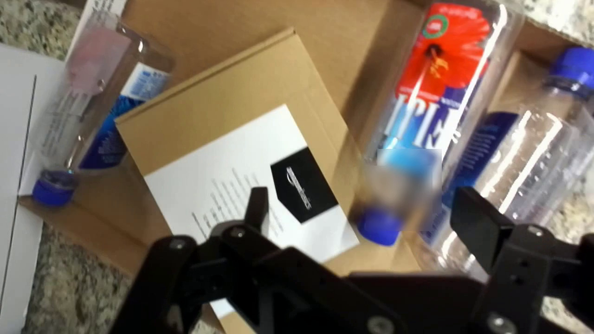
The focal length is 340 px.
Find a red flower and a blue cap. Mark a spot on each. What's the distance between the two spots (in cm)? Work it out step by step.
Red flower: at (442, 64), depth ≈ 22.5 cm
Blue cap: at (380, 225), depth ≈ 26.1 cm
Gap across the image ≈ 11.8 cm
Depth gap = 26.1 - 22.5 = 3.6 cm
Distance = √(gap across the image² + depth gap²) = √(11.8² + 3.6²) = 12.3 cm
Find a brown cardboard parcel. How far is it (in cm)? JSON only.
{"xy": [355, 33], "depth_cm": 28.7}
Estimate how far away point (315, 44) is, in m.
0.294
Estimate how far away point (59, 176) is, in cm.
29.7
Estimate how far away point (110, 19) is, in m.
0.294
